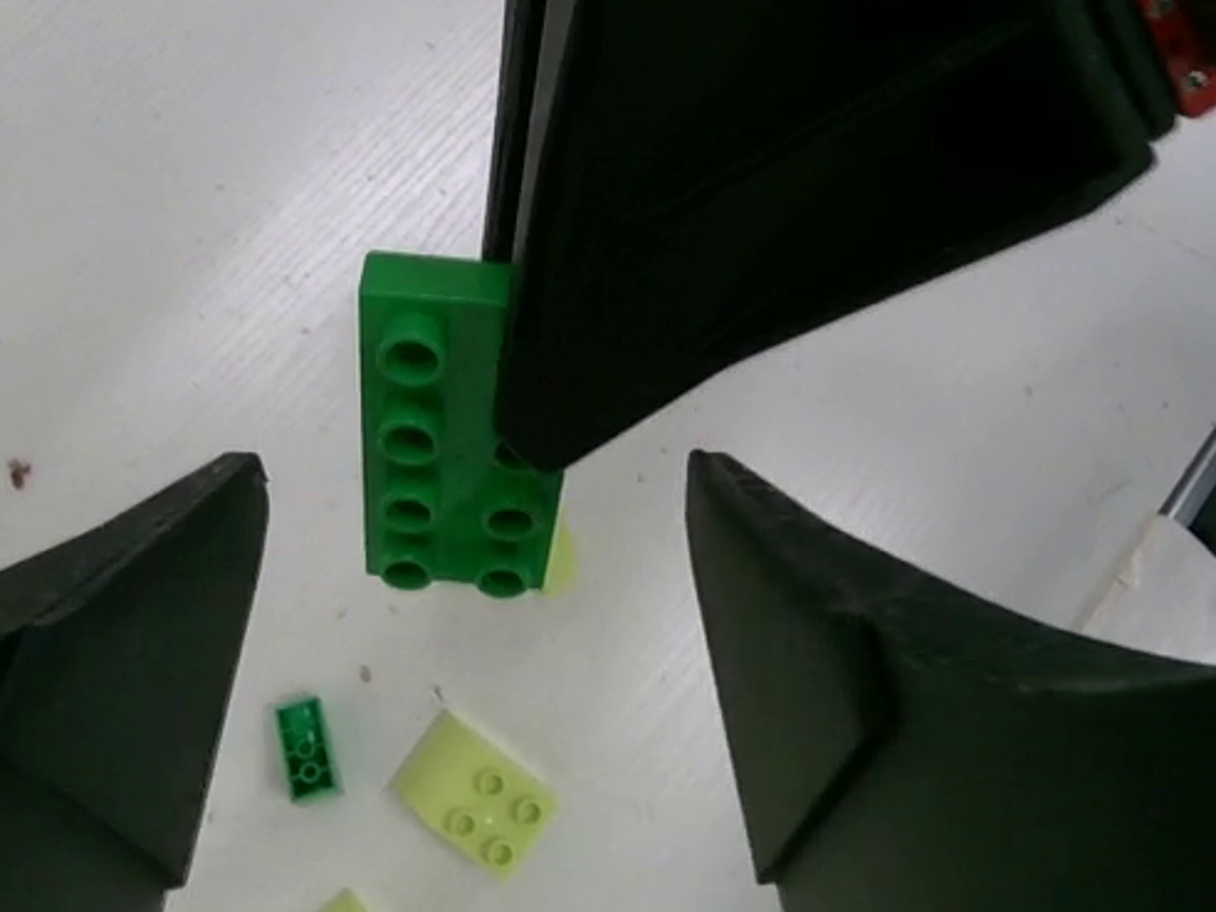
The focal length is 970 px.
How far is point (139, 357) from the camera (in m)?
0.352
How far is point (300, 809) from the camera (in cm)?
33.7
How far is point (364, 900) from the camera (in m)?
0.335
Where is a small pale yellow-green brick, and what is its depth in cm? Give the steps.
Pixel: (463, 787)
Endpoints: (413, 750), (533, 840)
Span in the image = sqrt((533 - 413)^2 + (840 - 750)^2) = 150 px
True span: about 5.1 cm
Distance from the camera = focal length * true span / span in the image = 970 * 5.1 / 150 = 33.0 cm
